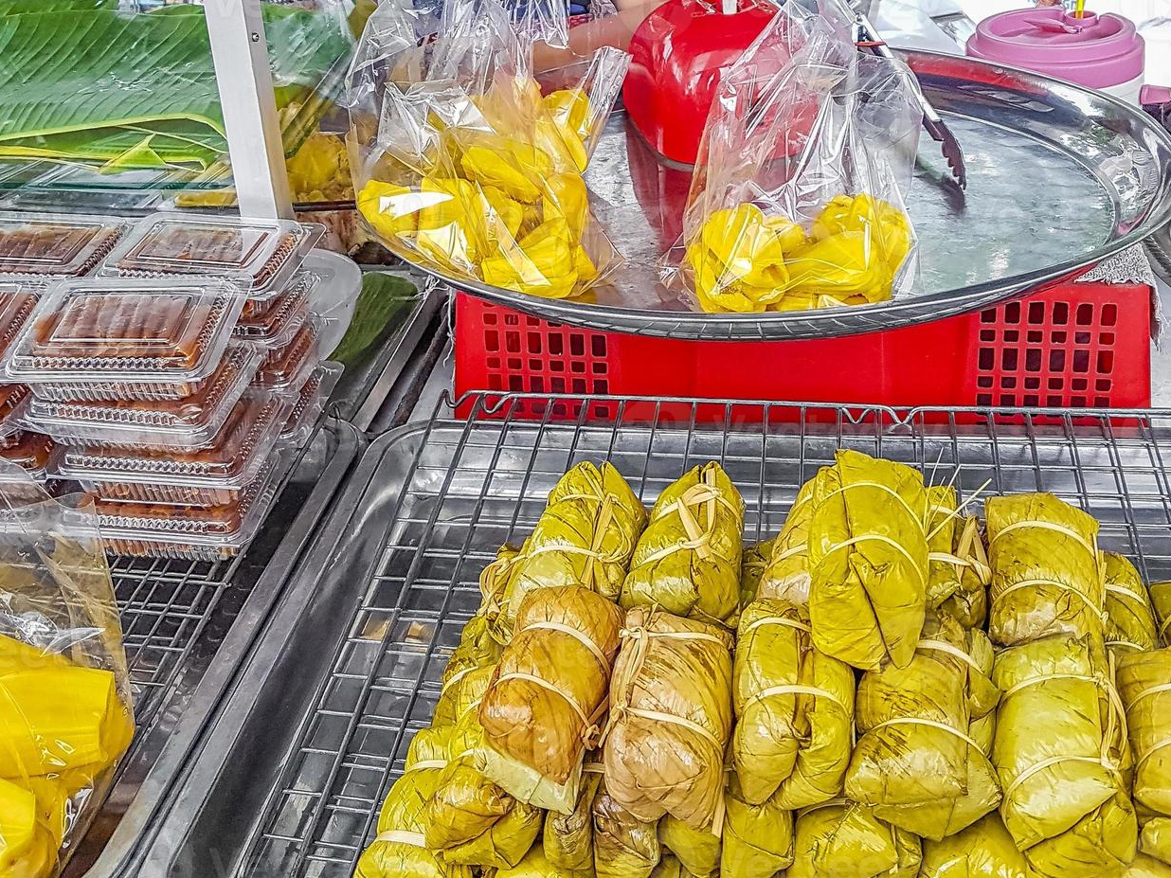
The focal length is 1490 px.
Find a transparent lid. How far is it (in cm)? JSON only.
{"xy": [130, 331], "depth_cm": 85.0}
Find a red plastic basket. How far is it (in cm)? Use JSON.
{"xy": [844, 368], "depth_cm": 94.5}
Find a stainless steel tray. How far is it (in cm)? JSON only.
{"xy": [969, 239], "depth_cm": 88.8}
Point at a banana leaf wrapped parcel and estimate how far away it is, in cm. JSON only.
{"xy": [1064, 757], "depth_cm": 62.4}
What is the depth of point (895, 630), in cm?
64.0
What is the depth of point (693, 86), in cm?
96.5
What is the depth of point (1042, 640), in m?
0.674
